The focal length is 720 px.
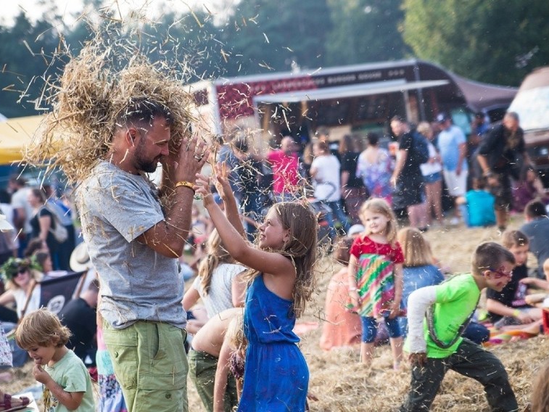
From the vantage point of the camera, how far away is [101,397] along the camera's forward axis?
4.81m

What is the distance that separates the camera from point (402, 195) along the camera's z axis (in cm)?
1195

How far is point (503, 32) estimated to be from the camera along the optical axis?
3123 centimetres

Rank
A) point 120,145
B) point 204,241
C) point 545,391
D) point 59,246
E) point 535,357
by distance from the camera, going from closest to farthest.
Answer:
point 545,391 < point 120,145 < point 535,357 < point 204,241 < point 59,246

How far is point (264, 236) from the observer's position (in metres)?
3.71

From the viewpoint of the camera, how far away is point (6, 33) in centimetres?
3923

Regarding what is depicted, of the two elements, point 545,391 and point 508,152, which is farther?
point 508,152

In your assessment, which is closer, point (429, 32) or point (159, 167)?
point (159, 167)

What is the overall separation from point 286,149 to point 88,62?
5138mm

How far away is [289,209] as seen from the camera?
371 centimetres

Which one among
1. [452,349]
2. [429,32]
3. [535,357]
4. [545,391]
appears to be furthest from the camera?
[429,32]

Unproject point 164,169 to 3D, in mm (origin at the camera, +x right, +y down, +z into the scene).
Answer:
(-542, -181, 3538)

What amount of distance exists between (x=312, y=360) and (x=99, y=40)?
3.95 m

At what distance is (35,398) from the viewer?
6.50 m

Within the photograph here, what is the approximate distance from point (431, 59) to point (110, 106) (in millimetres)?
34154

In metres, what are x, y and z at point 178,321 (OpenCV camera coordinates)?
(-0.46, 0.55, 3.43)

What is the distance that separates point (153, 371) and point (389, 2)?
54.6m

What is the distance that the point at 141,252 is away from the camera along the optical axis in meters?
3.29

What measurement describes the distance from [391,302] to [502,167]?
295 inches

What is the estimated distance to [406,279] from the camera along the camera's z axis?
630 cm

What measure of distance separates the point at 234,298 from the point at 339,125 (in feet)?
44.7

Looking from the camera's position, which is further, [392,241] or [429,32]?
[429,32]

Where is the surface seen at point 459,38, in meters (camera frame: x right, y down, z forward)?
(8.71, -7.91, 33.90)
